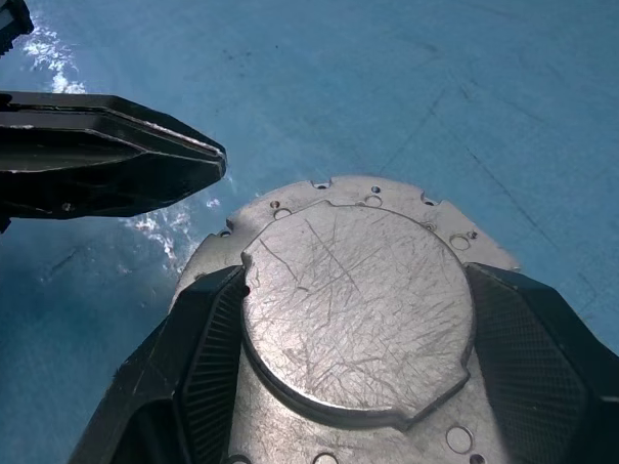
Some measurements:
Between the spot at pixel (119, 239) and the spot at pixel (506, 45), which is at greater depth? the spot at pixel (506, 45)
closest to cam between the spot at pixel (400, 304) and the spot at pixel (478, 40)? the spot at pixel (400, 304)
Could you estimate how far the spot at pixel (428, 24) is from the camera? 25.4 cm
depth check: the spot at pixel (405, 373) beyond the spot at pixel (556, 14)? no
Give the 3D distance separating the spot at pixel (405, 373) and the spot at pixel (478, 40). 23.2 cm
